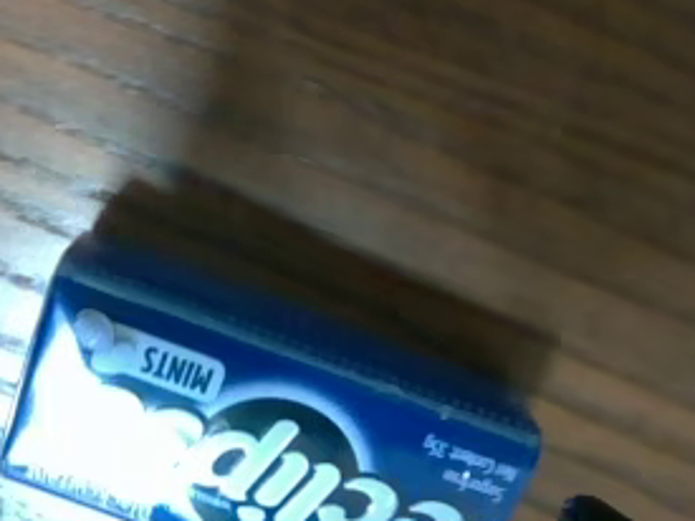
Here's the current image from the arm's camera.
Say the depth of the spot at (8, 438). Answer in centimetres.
It's 12.2cm away.

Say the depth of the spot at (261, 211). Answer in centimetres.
It's 13.6cm away.

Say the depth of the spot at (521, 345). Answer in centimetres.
It's 14.4cm away.

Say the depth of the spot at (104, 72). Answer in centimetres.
It's 12.9cm away.

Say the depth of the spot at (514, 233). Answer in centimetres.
It's 13.9cm away.

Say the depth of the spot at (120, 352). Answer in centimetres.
It's 11.8cm away.

